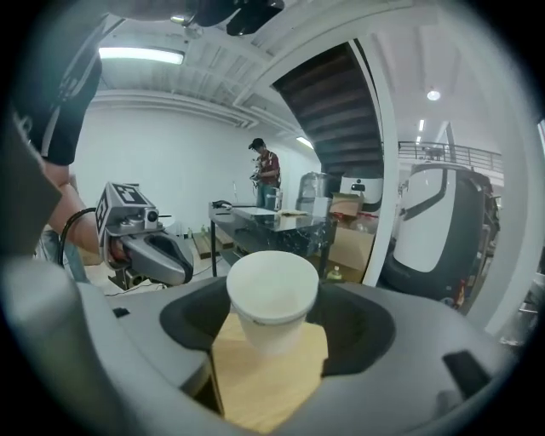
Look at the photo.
what is distance of the surface at column 216, row 129 to the camera
(a) 1.2 metres (b) 4.6 metres (c) 2.3 metres (d) 9.3 metres
=> (c) 2.3 metres
Estimate the true distance between the surface at column 222, row 157 and the surface at column 298, row 121.
(a) 3.1 metres (b) 1.7 metres
=> (b) 1.7 metres
Distance from camera: which is greater, the surface at column 222, row 157 or the surface at column 354, row 156?
(a) the surface at column 222, row 157 (b) the surface at column 354, row 156
=> (a) the surface at column 222, row 157
the surface at column 212, row 258 or the surface at column 343, row 159 nearer to camera
(a) the surface at column 343, row 159 (b) the surface at column 212, row 258
=> (b) the surface at column 212, row 258
How far are the surface at column 212, row 258 and the surface at column 354, row 156 from each other?
(a) 2.7 metres (b) 1.6 metres
=> (a) 2.7 metres
Of the surface at column 298, row 121 and the surface at column 339, row 106, which has the smaller depth?
(a) the surface at column 298, row 121 (b) the surface at column 339, row 106
=> (b) the surface at column 339, row 106
